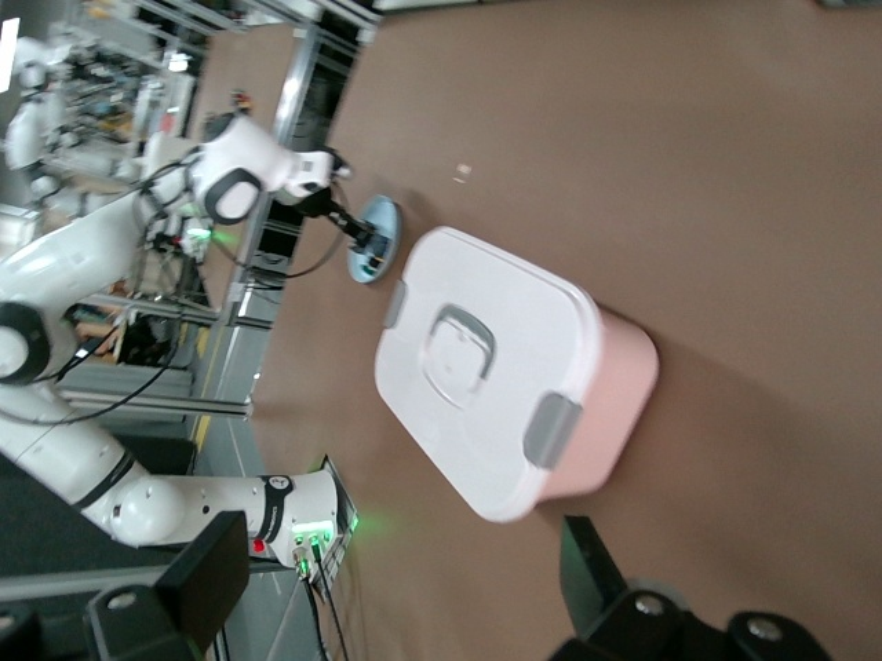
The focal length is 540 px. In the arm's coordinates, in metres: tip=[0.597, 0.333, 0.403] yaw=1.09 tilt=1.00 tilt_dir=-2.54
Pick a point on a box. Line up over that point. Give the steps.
Box: at (489, 393)
Where the gripper would land: (865, 499)
Gap right in the image: about -0.249 m
Gap up in the image: about 0.106 m
Image right, in the arm's axes = (cos(yaw), sin(yaw)) = (cos(1.09), sin(1.09)) = (0.462, 0.887)
Image up, in the arm's axes = (-sin(yaw), cos(yaw)) = (-0.887, 0.462)
Move = gap right * image right + gap up * image up = -0.249 * (0.462, 0.887) + 0.106 * (-0.887, 0.462) = (-0.209, -0.172) m
Goal = tip + move = (0.597, 0.333) + (-0.209, -0.172) = (0.388, 0.161) m
Length of the move = sqrt((-0.209)^2 + (-0.172)^2) = 0.271 m
Lined up to begin with (within 0.02 m)? 0.271 >= 0.02, so no
